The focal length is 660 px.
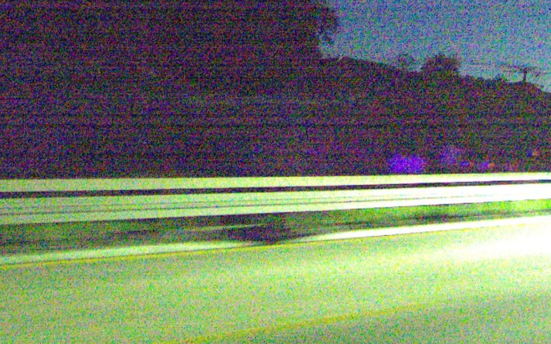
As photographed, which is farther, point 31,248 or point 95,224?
point 95,224

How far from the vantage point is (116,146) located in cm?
6342

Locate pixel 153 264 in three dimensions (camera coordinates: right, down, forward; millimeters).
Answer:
(-1524, 1102, 8125)

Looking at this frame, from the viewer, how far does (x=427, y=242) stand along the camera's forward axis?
416 inches

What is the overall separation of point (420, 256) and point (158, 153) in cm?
5982

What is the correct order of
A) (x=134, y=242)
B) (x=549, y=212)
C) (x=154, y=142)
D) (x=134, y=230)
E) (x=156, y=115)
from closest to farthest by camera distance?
(x=134, y=242), (x=134, y=230), (x=549, y=212), (x=154, y=142), (x=156, y=115)

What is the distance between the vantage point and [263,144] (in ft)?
256

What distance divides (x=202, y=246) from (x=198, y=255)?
509 millimetres

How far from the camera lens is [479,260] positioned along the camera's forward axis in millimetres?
9121

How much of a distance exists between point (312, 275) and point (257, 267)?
0.73 meters

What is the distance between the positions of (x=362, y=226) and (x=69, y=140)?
175 ft

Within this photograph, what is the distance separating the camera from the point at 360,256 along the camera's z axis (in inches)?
357

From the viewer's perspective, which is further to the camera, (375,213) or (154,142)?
(154,142)

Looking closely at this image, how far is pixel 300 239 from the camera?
10.3 metres

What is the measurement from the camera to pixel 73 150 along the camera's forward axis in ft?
195

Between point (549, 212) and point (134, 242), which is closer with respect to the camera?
point (134, 242)

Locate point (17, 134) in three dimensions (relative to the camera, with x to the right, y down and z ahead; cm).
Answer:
(-2347, -331, 5794)

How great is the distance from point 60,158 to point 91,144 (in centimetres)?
535

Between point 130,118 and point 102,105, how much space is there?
3.57m

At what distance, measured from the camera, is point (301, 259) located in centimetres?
869

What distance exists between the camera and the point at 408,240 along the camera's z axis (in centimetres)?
1085

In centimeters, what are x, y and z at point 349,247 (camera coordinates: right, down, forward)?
(103, 104, 980)

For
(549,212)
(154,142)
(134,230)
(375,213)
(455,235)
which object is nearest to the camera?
(134,230)
